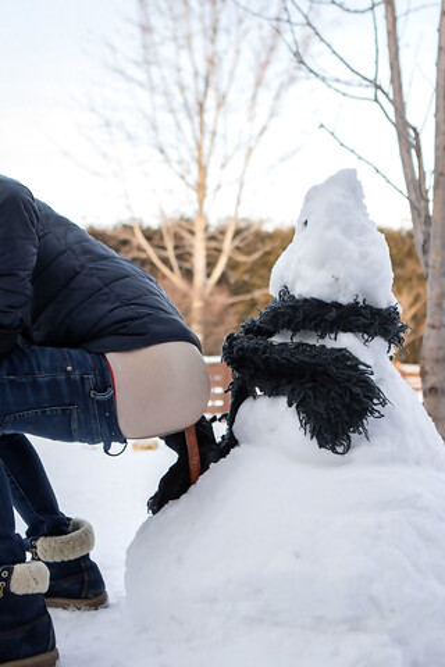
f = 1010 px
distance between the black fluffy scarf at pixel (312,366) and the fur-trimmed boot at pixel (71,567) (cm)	83
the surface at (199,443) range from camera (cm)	236
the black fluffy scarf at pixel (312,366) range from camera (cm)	217
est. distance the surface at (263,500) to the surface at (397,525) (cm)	28
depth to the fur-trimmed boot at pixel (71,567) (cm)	249
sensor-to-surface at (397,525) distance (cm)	206
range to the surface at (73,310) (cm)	219
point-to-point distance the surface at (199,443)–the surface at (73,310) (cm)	44
